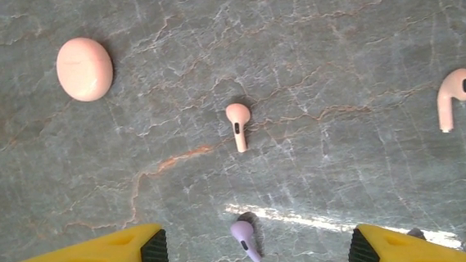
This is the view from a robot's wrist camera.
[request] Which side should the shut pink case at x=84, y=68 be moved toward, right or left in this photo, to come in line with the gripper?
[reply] right
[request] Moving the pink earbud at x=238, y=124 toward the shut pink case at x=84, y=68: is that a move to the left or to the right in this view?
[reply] left
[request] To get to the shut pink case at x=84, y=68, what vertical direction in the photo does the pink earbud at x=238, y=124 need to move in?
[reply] up
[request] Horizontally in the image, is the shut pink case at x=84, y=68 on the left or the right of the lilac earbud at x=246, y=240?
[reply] left
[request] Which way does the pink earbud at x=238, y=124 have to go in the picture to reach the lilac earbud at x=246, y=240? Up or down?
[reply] down
